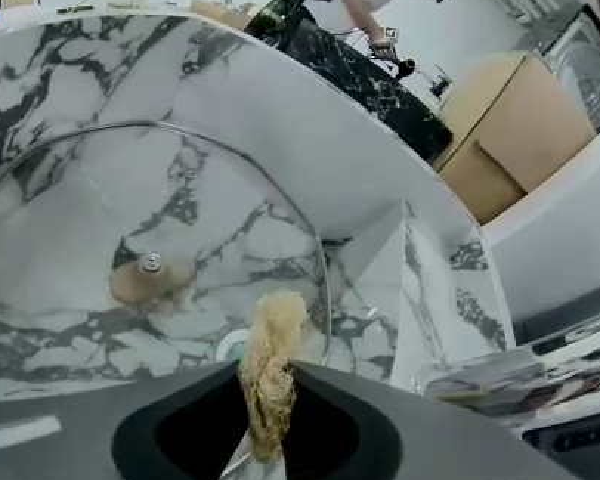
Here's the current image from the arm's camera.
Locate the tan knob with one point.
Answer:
<142, 276>
